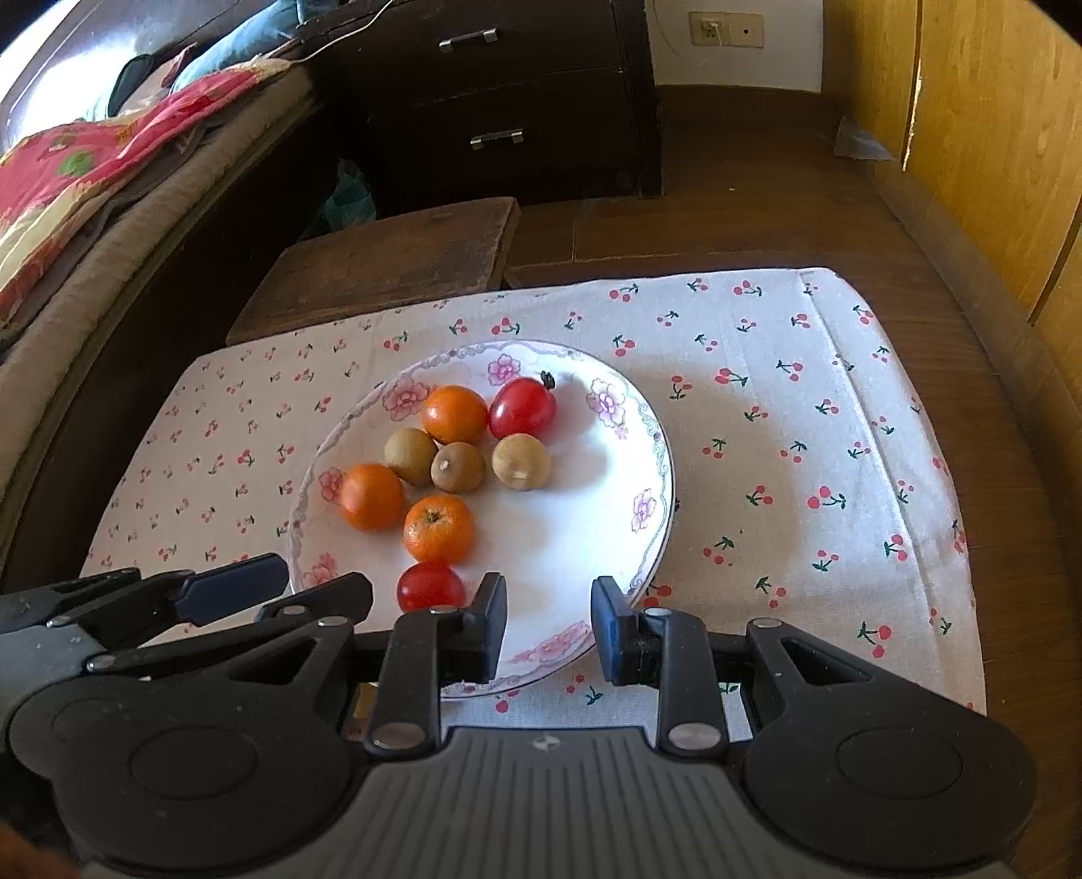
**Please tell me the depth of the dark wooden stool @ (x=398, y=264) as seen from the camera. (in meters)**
0.401 m.

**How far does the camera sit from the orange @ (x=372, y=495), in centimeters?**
23.4 cm.

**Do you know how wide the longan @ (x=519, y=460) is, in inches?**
1.1 in.

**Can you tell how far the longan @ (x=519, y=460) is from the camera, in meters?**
0.231 m.

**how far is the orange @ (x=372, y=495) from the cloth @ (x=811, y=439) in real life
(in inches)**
8.7 in.

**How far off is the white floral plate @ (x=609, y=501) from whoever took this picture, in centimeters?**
22.8 cm.

